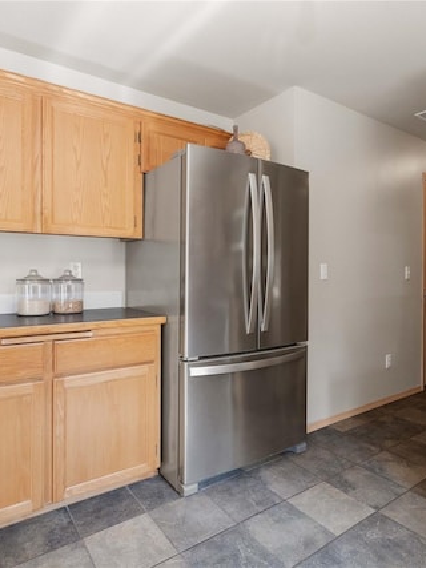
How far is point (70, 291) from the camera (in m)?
2.375
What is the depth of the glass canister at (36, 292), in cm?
224.8
